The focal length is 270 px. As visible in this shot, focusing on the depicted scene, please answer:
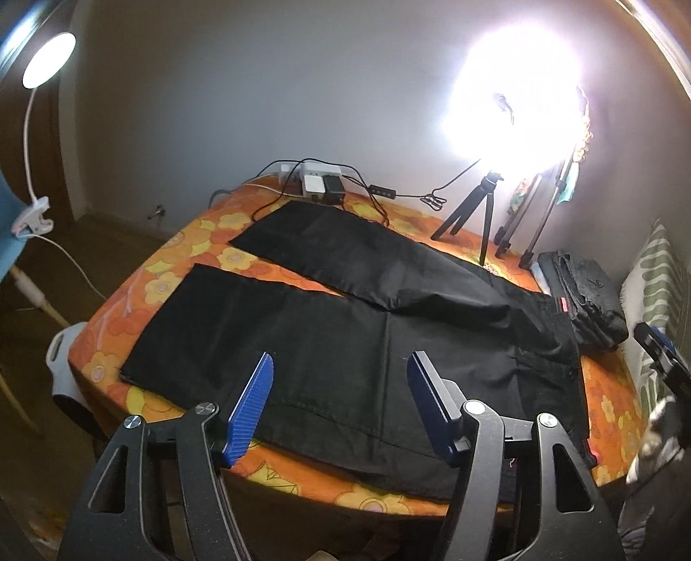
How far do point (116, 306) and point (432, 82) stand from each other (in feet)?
2.321

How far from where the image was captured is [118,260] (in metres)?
0.755

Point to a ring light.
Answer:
[514,95]

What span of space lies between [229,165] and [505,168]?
737 mm

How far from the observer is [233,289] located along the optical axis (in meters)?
0.328

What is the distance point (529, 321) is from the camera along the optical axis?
34.4cm

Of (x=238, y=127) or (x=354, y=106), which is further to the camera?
(x=238, y=127)

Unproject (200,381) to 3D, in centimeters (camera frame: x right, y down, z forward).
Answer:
(-13.9, 9.5, 22.8)

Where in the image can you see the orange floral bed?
(609,389)

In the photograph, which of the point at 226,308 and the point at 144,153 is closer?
the point at 226,308

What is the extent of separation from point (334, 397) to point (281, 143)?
1.991 ft

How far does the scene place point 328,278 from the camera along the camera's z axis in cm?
37.8

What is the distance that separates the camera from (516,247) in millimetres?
609

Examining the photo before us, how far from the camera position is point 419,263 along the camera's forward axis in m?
0.420

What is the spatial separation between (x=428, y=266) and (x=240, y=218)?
1.160ft

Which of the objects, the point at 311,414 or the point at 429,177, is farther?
the point at 429,177

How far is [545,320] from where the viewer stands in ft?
1.326

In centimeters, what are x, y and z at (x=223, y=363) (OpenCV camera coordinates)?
(-12.0, 7.9, 25.0)

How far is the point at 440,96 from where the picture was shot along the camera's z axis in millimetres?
436
